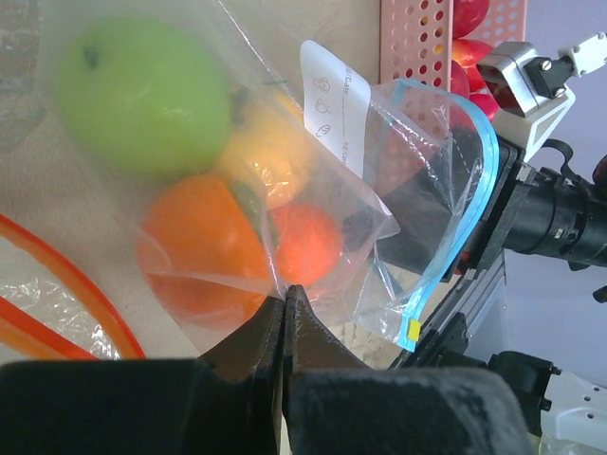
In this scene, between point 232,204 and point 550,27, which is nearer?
point 232,204

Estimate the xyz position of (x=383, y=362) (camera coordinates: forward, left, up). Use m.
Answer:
(0.458, -0.094, -0.164)

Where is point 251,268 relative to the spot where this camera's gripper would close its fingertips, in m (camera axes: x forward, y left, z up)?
(0.026, 0.018, 0.007)

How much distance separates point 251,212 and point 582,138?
56.8cm

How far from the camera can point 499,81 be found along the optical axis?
0.234 meters

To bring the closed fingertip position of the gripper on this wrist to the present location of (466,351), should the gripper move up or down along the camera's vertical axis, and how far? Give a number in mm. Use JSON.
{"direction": "down", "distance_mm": 180}

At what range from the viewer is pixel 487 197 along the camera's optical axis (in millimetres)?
228

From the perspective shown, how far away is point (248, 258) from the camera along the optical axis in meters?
0.175

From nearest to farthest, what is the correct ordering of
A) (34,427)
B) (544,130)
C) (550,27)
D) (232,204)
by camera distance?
(34,427), (232,204), (544,130), (550,27)

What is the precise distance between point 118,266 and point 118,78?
0.110m

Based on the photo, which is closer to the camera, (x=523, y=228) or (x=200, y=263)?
(x=200, y=263)

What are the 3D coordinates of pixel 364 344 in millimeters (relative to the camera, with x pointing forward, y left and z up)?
(424, -65, -131)

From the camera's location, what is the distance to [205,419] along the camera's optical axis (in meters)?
0.038

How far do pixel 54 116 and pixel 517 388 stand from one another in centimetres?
51.9

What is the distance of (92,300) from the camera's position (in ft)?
0.711

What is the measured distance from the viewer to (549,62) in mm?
215

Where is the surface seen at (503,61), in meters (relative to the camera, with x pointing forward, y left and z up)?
(0.226, -0.121, 0.105)

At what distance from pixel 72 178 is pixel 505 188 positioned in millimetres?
259

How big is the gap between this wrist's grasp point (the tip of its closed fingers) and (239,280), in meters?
0.036

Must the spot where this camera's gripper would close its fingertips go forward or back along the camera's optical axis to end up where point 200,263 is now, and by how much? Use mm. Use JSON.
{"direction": "forward", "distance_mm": 34}

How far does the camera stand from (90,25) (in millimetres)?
200

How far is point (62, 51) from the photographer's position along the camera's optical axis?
0.638 feet

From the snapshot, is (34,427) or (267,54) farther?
(267,54)

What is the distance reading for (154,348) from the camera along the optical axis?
24.8 centimetres

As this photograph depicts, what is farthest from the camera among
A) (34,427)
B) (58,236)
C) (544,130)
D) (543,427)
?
(543,427)
